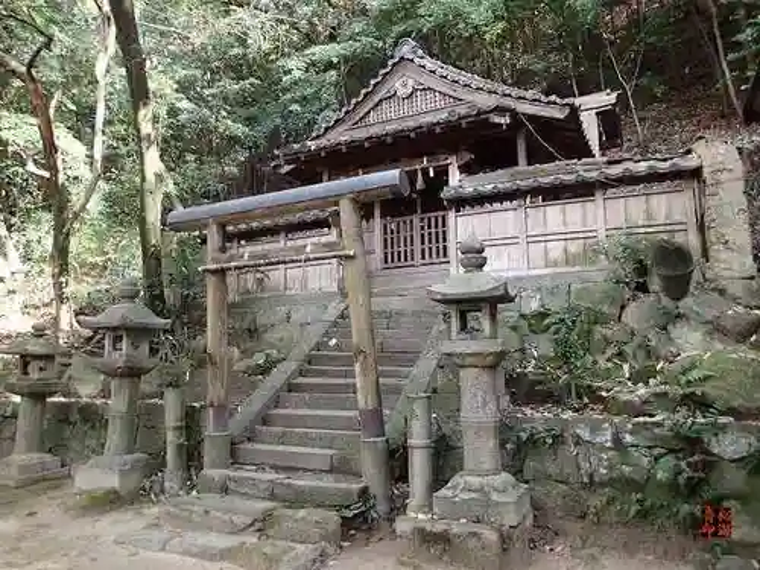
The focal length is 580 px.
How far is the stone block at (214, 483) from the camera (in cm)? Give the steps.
Edge pixels: (196, 481), (227, 481)
Actual size ≈ 34.9 cm
Apparent size = 227 − 196 = 31 px
Distance = focal length × actual size ÷ apparent size = 580 × 34.9 ÷ 31 = 653.0 cm
